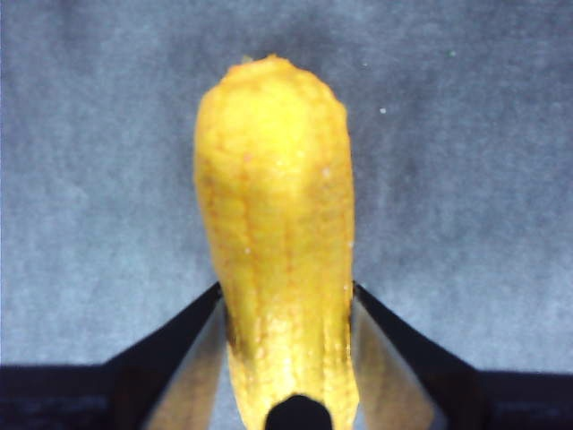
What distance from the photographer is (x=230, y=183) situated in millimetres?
103

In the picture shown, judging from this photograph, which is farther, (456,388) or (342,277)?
(342,277)

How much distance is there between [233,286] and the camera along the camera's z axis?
0.373 ft

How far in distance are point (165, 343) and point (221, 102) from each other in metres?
0.061

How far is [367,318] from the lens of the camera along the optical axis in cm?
11.2

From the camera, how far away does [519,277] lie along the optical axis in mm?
138

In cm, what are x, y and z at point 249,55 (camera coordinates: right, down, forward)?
(-1.4, -5.0, 12.7)

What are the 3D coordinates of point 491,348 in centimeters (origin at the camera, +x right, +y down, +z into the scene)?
(4.4, 3.0, 9.1)

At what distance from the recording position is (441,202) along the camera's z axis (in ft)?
0.440

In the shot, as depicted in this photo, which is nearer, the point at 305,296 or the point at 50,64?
the point at 305,296

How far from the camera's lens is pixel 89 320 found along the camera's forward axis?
0.152 m

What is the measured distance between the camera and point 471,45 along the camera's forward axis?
12.3cm

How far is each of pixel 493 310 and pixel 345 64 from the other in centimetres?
9.8

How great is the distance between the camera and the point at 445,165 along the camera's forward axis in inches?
5.17

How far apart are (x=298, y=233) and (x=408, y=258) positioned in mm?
51

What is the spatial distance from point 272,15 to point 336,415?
0.123 metres
